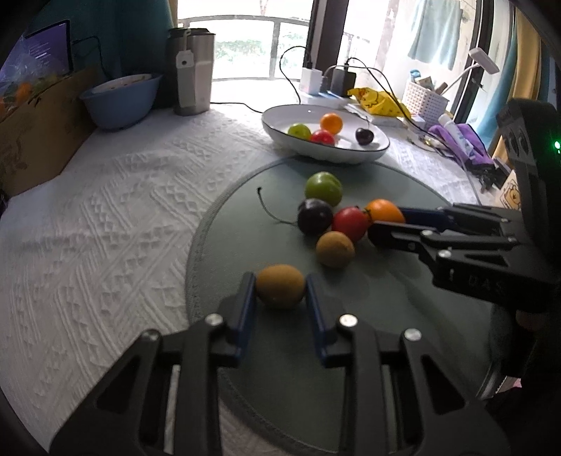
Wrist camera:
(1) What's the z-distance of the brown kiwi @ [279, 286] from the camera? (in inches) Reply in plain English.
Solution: The brown kiwi @ [279, 286] sits about 4.3 in away.
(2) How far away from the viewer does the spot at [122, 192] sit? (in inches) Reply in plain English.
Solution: Around 7.0 in.
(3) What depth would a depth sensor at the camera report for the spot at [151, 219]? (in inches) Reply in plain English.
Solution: Looks like 6.3 in.
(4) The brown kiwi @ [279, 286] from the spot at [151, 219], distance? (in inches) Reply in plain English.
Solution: Roughly 5.0 in in a straight line.
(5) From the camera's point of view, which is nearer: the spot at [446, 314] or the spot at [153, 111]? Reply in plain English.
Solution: Going with the spot at [446, 314].
